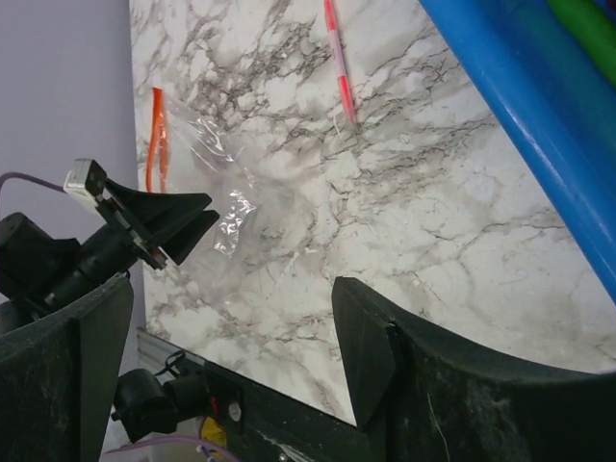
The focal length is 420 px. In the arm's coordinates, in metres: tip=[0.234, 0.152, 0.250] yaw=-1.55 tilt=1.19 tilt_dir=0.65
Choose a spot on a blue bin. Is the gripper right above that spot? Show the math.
Blue bin: pixel (584, 141)
Going straight down, the gripper lands at: (523, 254)
Gap right in the picture ≈ 0.069 m
Gap up in the picture ≈ 0.054 m
Picture right, in the arm's axes = (cos(yaw), sin(yaw)) = (cos(-1.55), sin(-1.55)) = (0.021, -1.000)
Picture up, in the arm's axes = (-sin(yaw), cos(yaw)) = (1.000, 0.021)
Move = gap right * picture right + gap up * picture up = 0.069 * (0.021, -1.000) + 0.054 * (1.000, 0.021) = (0.055, -0.068) m
New position = tip + move = (0.234, 0.152) + (0.055, -0.068) = (0.289, 0.084) m
Distance to move = sqrt(0.055^2 + (-0.068)^2) = 0.087 m
Lined up (within 0.02 m)? 0.087 >= 0.02, so no
